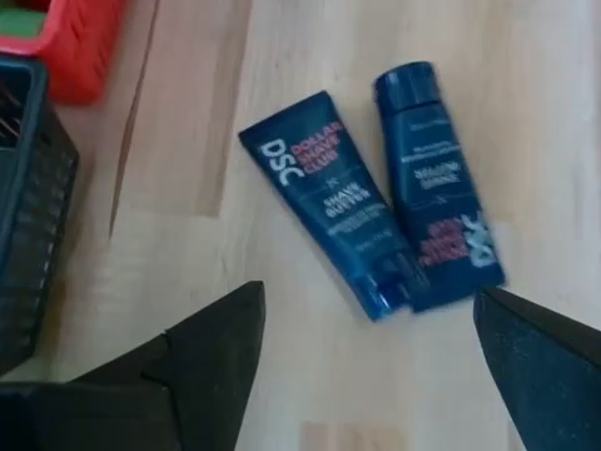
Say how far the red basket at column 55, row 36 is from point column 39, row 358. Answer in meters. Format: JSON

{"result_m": 0.121}

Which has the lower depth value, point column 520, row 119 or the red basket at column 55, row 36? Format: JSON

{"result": "red basket at column 55, row 36"}

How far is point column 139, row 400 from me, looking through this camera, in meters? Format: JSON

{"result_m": 0.052}

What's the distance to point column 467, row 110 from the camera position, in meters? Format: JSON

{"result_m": 0.195}

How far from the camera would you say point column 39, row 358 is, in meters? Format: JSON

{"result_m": 0.169}

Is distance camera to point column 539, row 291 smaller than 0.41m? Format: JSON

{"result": true}

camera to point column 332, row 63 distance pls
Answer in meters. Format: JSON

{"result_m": 0.199}

